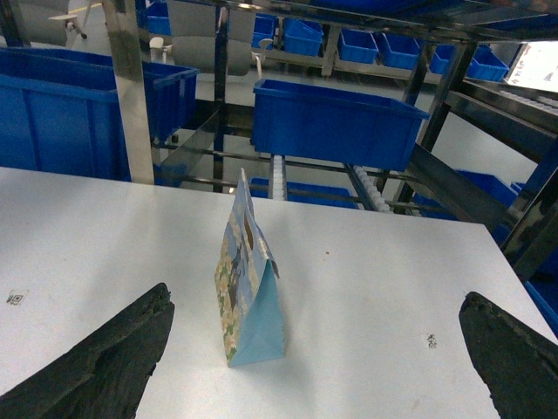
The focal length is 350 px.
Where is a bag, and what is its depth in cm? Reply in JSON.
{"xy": [247, 274], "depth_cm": 30.6}
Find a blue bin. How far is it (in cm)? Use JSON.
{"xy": [301, 120], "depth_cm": 93.2}
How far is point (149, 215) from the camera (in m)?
0.504
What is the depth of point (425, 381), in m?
0.354
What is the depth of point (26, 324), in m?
0.351
